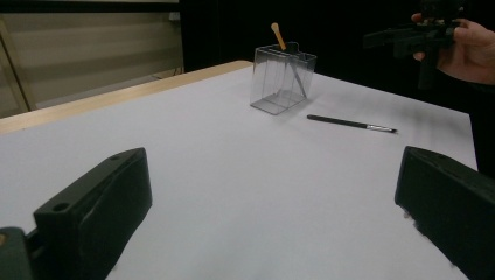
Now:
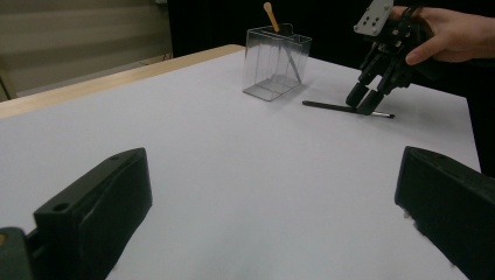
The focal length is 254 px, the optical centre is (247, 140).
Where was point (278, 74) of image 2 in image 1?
[284, 89]
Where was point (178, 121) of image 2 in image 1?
[188, 132]
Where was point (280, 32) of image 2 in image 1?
[286, 50]
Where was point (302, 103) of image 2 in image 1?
[307, 117]
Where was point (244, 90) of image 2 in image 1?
[252, 104]
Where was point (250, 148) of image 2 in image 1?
[256, 158]
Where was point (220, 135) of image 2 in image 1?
[227, 146]
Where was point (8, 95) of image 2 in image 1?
[28, 105]
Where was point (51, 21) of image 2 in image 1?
[72, 37]
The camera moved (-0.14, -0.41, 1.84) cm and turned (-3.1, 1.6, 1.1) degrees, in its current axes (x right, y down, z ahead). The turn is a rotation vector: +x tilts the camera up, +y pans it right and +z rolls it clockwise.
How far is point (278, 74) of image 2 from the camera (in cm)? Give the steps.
In image 1: (284, 89)
Lens distortion: small
Corrected for the turn = (284, 89) rotated by (3.1, -1.6, -1.1) degrees = (276, 74)
Parallax in x = 276 − 278 = -2 px, too small to triangulate
Depth ≈ 39.9 cm
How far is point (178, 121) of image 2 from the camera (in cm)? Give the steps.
In image 1: (188, 132)
Lens distortion: small
Corrected for the turn = (188, 132) rotated by (3.1, -1.6, -1.1) degrees = (180, 119)
Parallax in x = 180 − 178 = 2 px, too small to triangulate
Depth ≈ 33.7 cm
